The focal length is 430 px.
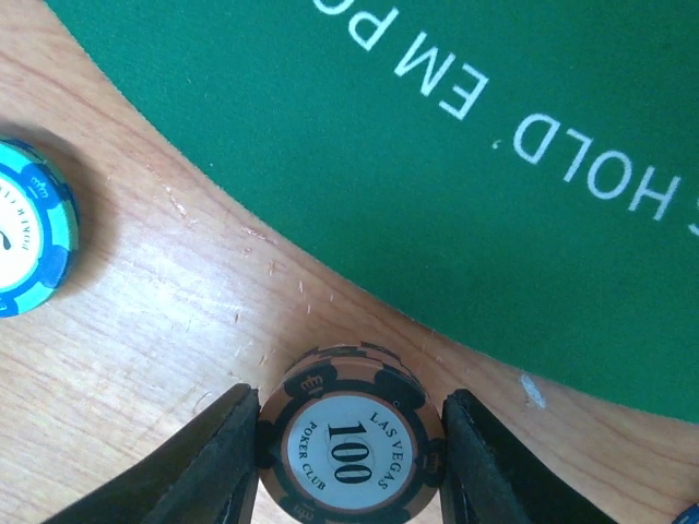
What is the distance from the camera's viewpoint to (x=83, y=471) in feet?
0.37

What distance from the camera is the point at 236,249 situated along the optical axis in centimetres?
10.2

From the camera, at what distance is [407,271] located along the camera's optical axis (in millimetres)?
99

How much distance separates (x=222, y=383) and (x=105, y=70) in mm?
78

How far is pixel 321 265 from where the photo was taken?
10.2 cm

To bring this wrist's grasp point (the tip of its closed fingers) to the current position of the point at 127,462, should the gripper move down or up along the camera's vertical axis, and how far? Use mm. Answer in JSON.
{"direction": "down", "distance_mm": 20}

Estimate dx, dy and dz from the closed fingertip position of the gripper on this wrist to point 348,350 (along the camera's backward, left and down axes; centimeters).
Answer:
(0.0, 0.1, -1.4)

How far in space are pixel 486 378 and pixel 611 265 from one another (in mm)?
39

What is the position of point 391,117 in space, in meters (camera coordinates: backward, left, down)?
(-0.093, -0.009, -0.031)

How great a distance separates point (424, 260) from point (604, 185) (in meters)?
0.04

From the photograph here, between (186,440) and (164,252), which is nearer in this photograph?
(186,440)

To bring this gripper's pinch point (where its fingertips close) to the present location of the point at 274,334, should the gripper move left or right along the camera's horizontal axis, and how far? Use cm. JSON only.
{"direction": "left", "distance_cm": 2.0}

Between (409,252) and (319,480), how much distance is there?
0.05 m

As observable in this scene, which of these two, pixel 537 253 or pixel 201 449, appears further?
pixel 537 253

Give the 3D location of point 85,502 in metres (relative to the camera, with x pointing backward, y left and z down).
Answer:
(-0.050, 0.031, 0.029)

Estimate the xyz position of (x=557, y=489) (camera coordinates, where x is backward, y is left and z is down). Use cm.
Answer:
(-5.5, -2.7, 3.0)

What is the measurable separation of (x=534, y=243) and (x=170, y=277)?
0.282 ft

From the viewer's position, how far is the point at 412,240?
98 mm

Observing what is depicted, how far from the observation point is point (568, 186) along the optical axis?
94 mm

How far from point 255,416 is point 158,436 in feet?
0.13

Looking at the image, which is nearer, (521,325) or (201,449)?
(201,449)

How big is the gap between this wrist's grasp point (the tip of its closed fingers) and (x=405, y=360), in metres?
0.02

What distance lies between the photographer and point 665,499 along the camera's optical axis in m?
0.11

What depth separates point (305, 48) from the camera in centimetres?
9.2

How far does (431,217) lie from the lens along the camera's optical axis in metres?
0.10
